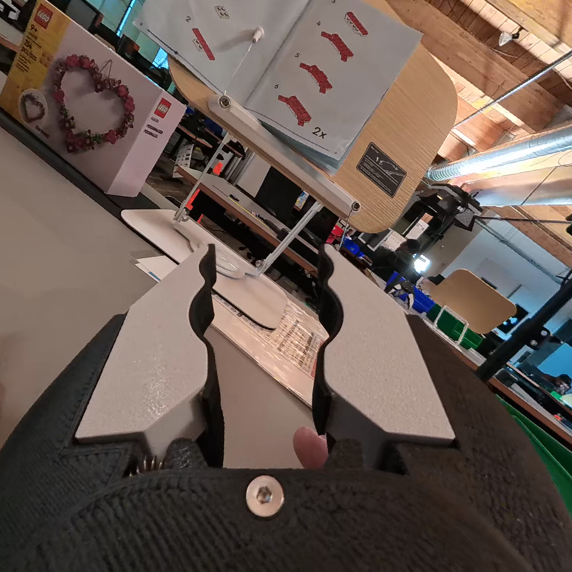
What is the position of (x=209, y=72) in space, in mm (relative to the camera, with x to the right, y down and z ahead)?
(-80, -223, 319)

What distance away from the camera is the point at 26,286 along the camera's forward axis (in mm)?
186

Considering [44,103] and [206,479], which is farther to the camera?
[44,103]

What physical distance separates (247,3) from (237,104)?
108mm

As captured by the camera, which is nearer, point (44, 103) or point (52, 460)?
point (52, 460)

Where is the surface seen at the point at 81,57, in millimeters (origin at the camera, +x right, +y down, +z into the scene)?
(-237, -266, 345)

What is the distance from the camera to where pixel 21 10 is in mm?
2792

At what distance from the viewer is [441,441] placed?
0.212 ft

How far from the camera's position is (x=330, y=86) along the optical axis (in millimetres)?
330

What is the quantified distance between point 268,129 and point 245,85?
5.4 cm

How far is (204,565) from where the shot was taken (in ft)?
0.145

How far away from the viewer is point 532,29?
2.688 metres

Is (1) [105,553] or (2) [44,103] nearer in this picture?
(1) [105,553]

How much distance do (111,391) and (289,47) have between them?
0.388 meters

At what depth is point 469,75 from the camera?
3.766 m

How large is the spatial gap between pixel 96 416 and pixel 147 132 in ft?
1.269

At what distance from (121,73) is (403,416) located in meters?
0.438

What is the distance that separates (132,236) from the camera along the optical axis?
33.2 centimetres

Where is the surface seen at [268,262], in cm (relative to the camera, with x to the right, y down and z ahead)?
(-2.7, -3.7, 46.7)

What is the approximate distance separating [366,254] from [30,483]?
3828 millimetres

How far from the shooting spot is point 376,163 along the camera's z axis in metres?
0.414
